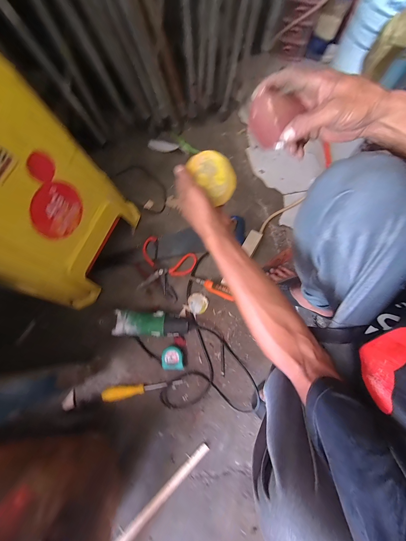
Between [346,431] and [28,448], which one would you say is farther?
[28,448]

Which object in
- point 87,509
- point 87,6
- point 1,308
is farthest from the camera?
point 1,308

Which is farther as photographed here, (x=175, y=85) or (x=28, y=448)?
(x=175, y=85)

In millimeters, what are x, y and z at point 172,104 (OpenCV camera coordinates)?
(-102, -549, 701)

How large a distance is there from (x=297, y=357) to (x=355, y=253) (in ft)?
0.542

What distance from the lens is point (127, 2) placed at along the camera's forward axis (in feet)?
1.578

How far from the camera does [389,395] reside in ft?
0.717

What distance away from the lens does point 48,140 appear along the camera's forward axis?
0.375m

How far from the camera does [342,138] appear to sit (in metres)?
0.307

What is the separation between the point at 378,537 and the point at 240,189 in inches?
31.55

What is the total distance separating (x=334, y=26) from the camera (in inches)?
33.30

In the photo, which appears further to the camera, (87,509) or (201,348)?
(201,348)

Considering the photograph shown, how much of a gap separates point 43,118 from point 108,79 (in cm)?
36.2

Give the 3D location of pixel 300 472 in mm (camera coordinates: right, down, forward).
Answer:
(105, 217, 228)

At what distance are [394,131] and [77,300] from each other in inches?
28.88

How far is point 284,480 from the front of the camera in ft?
0.737

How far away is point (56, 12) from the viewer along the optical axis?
18.18 inches

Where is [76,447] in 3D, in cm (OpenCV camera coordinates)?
(-22.1, 30.9, 36.9)

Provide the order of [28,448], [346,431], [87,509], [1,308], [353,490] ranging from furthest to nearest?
[1,308] > [28,448] > [87,509] > [346,431] > [353,490]

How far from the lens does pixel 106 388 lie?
0.565m

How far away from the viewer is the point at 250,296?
1.051 feet

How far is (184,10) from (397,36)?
55.7 cm

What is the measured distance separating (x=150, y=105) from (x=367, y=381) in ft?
2.875
